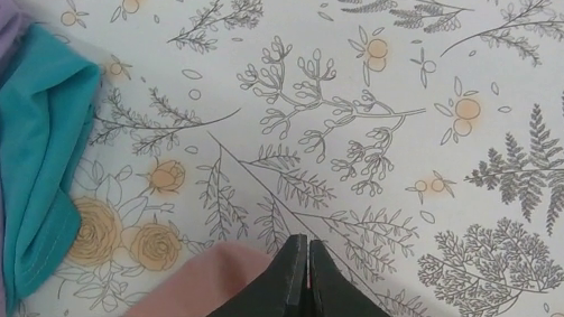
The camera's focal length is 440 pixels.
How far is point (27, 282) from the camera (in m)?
0.23
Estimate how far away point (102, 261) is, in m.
0.24
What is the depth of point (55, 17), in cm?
24.6
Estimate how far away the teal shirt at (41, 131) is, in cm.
23.3
